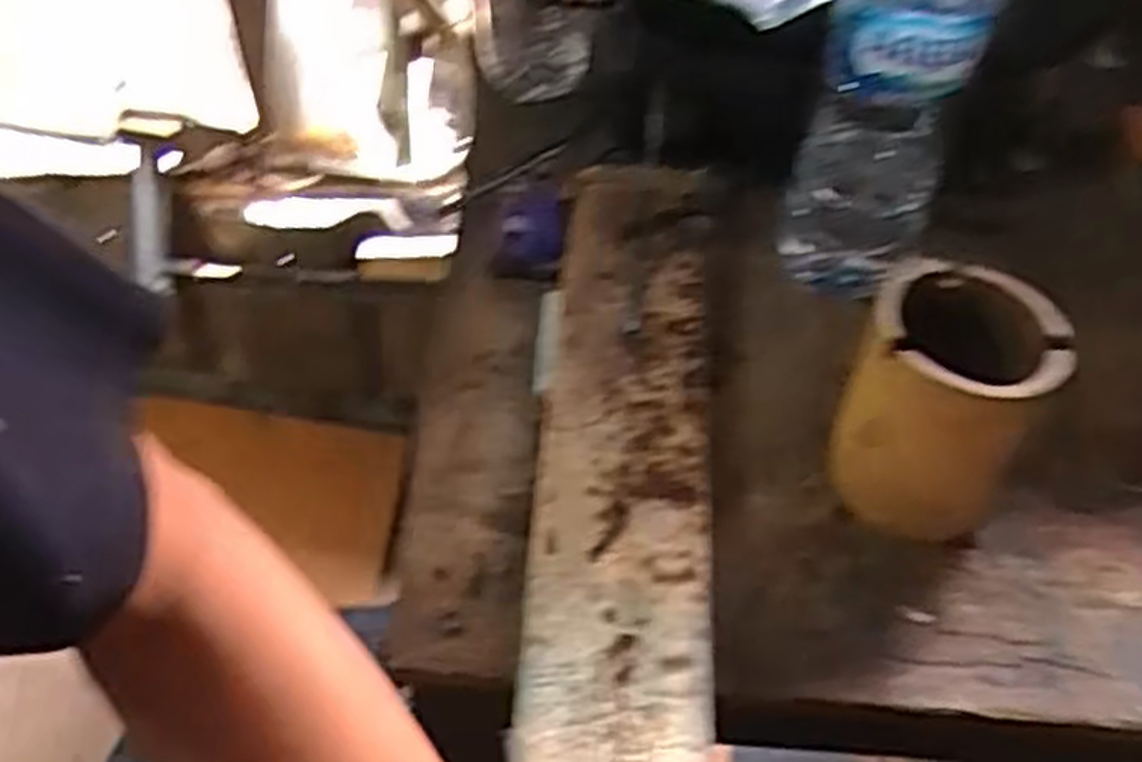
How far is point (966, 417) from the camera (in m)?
0.524
